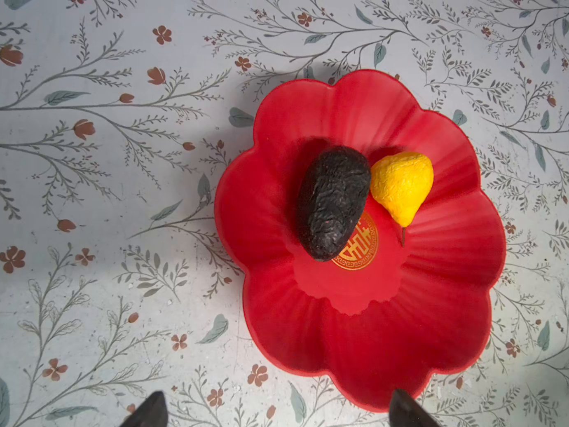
Where, right or left, would the yellow pear be in a top-bottom flipped copy of the picture?
A. right
B. left
A. right
If I add a logo on one half, which half makes it overlap the yellow pear, left or right?
A. right
B. left
A. right
